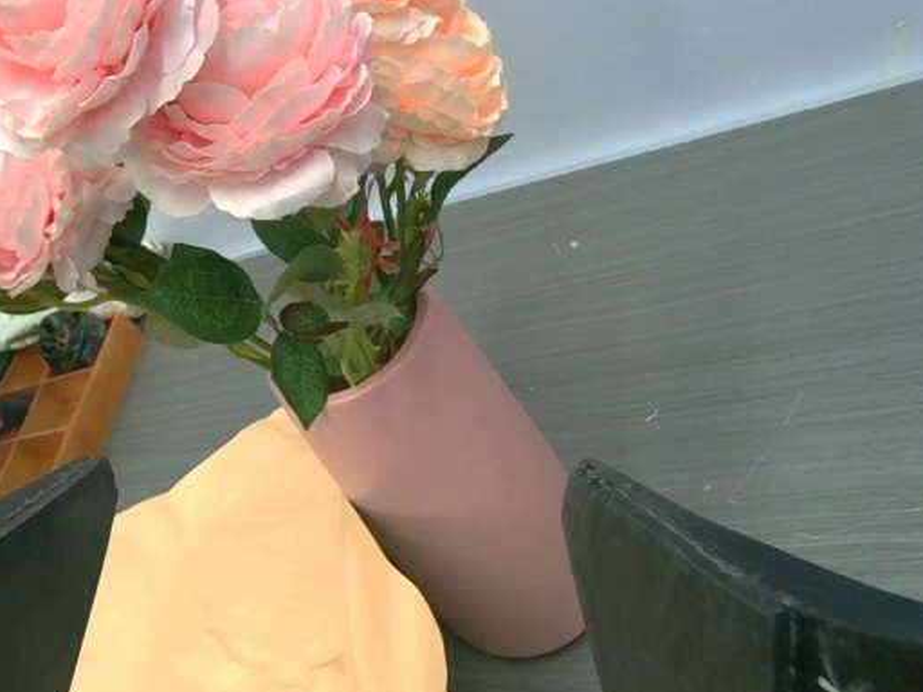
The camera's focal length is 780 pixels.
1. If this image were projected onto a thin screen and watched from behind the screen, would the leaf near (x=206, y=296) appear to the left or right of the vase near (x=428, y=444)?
right
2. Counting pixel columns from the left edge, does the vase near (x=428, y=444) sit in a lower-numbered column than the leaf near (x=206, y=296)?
no
